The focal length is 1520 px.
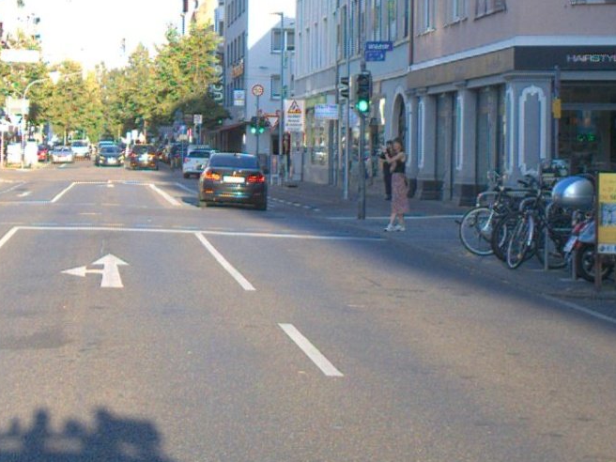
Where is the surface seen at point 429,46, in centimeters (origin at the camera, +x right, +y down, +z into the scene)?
(362, -529, 4592)

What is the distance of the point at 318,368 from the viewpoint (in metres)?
10.4

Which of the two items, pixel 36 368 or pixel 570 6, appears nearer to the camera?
pixel 36 368

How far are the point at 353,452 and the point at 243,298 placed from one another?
7.32m

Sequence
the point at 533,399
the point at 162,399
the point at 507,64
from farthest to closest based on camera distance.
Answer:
1. the point at 507,64
2. the point at 533,399
3. the point at 162,399

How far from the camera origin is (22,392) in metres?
8.95

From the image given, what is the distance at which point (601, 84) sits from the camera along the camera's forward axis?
121ft

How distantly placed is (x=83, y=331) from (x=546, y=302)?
17.3 feet

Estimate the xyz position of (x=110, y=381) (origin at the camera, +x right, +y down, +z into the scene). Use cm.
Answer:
(-125, 91, 961)

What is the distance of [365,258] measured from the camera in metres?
20.4

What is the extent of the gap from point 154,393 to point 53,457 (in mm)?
2022

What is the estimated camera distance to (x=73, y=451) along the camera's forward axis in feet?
24.1

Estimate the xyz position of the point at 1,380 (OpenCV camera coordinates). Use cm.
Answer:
(-196, 92, 962)

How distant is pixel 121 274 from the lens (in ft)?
55.9

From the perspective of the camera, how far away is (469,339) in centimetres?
1236

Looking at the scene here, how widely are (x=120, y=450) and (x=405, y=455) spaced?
1.39 m

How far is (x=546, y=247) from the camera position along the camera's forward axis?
2024 cm

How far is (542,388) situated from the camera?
33.0ft

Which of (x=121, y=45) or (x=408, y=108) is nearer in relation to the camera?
(x=408, y=108)

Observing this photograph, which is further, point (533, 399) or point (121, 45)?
point (121, 45)

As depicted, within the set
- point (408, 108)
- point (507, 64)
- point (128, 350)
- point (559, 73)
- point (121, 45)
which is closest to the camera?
point (128, 350)

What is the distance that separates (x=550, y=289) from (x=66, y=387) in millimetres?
8555

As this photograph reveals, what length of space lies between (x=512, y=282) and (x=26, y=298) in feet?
19.5
